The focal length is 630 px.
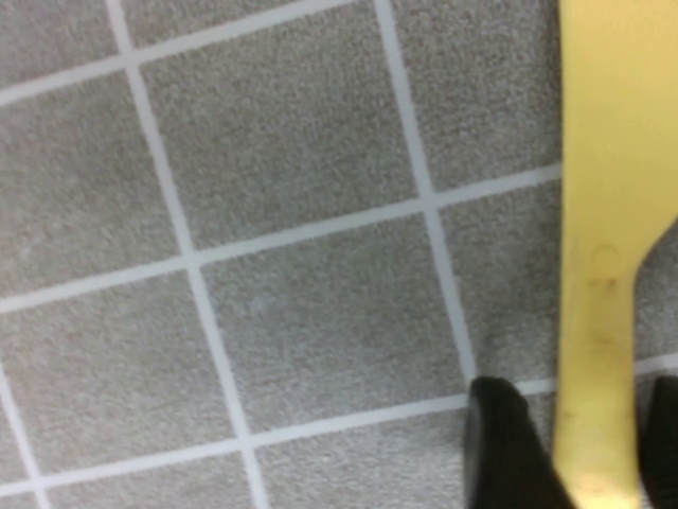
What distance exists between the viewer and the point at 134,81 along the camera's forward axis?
0.125m

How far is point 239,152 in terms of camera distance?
124 mm

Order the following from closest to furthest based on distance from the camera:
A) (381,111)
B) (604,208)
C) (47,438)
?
1. (604,208)
2. (381,111)
3. (47,438)

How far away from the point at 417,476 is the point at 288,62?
0.281 feet

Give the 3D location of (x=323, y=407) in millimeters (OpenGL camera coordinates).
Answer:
(-3, -31, -130)

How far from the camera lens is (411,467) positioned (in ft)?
0.424

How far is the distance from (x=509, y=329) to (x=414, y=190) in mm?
32

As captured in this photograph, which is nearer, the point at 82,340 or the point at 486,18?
the point at 486,18

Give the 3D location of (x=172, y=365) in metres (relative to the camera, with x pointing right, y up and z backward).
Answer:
(-0.035, -0.022, -0.133)

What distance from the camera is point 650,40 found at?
98 mm

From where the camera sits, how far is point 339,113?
4.73 inches

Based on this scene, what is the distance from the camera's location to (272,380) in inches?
5.14

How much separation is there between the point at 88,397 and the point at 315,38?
8.8 centimetres

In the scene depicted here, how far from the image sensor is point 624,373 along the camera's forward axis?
0.098 meters

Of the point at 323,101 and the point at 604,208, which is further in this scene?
the point at 323,101

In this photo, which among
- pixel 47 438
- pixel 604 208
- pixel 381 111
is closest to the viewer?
pixel 604 208

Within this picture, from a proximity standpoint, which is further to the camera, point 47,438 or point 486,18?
point 47,438

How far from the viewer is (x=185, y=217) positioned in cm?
12.7

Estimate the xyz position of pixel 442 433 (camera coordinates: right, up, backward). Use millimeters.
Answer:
(20, -35, -127)

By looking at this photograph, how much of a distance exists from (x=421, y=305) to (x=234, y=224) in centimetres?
4.0

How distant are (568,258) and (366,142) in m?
0.043

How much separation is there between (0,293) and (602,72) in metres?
0.123

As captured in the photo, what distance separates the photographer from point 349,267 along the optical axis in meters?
0.125
